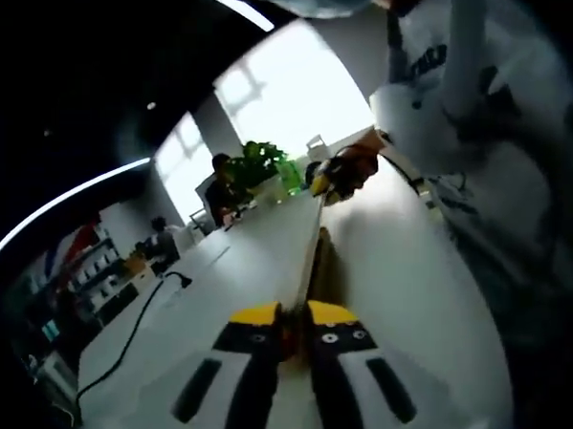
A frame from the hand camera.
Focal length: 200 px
The surface at (312, 111) sits 2.30 m from the camera.
Measured from the camera, the surface at (255, 61) is 2.20 m away.
The surface at (358, 60) has a depth from the camera of 1.76 m.
The straight-line distance between the surface at (312, 111) and the surface at (329, 154) is 1.00 m.
